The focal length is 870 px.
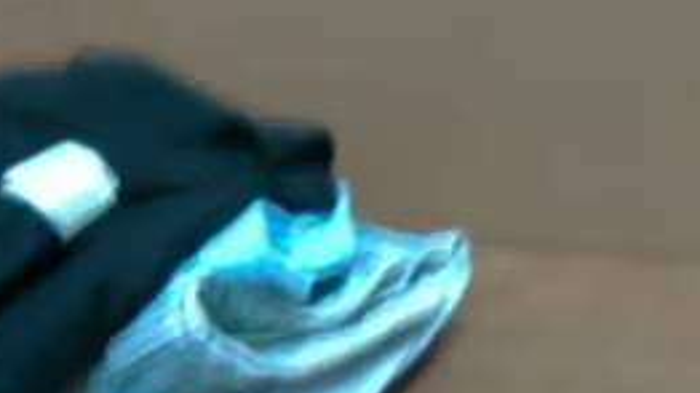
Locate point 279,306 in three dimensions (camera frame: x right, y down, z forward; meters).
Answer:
(-0.028, 0.046, 0.370)

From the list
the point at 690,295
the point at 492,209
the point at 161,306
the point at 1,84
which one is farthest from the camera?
the point at 492,209

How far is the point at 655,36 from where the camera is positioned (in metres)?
0.55

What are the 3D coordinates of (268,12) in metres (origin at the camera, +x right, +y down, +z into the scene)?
(-0.050, -0.123, 0.632)

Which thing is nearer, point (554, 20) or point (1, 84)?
point (1, 84)

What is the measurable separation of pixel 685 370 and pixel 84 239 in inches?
12.12

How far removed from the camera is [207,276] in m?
0.34

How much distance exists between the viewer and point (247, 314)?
0.36 metres

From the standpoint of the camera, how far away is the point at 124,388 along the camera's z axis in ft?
1.13

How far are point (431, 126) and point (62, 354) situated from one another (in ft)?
1.15

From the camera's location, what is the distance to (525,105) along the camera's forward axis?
59.4 cm

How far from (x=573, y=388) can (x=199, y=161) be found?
218 mm

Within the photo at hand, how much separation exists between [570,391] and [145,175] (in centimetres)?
23.3

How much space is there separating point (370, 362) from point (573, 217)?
10.15 inches

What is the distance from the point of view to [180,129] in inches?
16.10

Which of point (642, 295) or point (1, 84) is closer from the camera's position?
point (1, 84)

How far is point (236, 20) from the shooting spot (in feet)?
2.10

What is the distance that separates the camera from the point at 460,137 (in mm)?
616

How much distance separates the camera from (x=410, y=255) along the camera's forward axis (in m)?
0.45

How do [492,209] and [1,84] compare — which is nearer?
[1,84]

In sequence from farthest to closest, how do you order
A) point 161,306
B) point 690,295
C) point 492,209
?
point 492,209, point 690,295, point 161,306

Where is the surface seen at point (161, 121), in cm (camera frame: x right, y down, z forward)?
(-7.9, -3.1, 41.5)

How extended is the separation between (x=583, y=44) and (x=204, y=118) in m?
0.27
